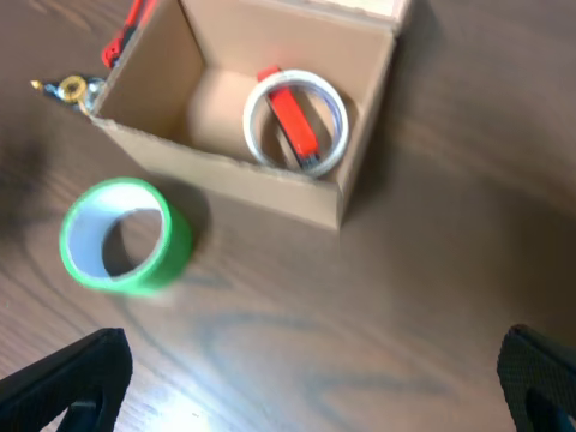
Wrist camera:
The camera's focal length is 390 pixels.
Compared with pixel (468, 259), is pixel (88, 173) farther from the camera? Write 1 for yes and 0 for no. 1
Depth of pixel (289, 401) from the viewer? 30.3 centimetres
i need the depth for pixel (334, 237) 34.0 centimetres
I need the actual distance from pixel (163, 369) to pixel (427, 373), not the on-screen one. 21.1 centimetres
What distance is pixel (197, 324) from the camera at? 32.9 centimetres
